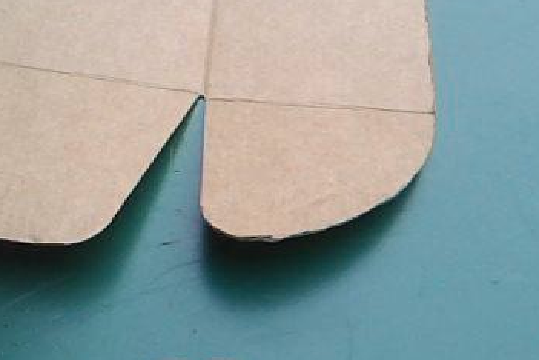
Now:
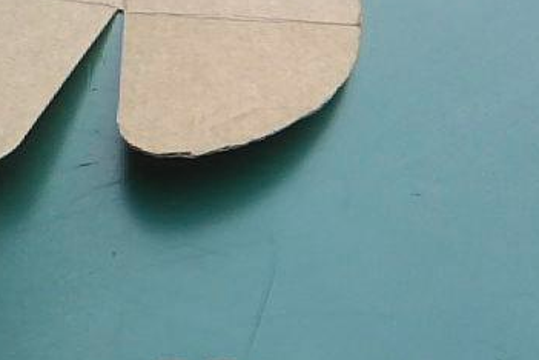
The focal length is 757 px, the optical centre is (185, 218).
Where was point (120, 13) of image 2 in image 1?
[202, 99]
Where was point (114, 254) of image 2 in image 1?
[195, 332]
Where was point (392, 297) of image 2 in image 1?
out of view
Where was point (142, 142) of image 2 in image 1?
[224, 225]
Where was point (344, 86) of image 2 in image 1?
[420, 174]
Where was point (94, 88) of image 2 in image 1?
[177, 170]
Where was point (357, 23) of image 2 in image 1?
[431, 111]
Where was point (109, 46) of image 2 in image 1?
[192, 131]
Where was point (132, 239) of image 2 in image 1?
[212, 317]
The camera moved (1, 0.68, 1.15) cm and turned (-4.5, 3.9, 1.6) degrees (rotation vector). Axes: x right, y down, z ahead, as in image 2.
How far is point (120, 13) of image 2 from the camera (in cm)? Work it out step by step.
Same point in image 1: (202, 99)
Lens distortion: small
Corrected for the turn = (202, 99) rotated by (4.5, -3.9, -1.6) degrees = (146, 37)
Disparity in x = 146 − 120 = 26 px
Pixels from centre = 146 − 185 = -39 px
Depth = (focal length × move right − pixels from centre × move ahead) / disparity = (757 × 1 − (-39) × 1.15) / 26 = (757 − (-44.85)) / 26 = 801.85 / 26 = 30.8 cm
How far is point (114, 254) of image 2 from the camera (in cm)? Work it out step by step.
Same point in image 1: (195, 332)
Lens distortion: small
Corrected for the turn = (195, 332) rotated by (4.5, -3.9, -1.6) degrees = (146, 272)
Disparity in x = 146 − 114 = 32 px
Pixels from centre = 146 − 185 = -39 px
Depth = (focal length × move right − pixels from centre × move ahead) / disparity = (757 × 1 − (-39) × 1.15) / 32 = (757 − (-44.85)) / 32 = 801.85 / 32 = 25.1 cm
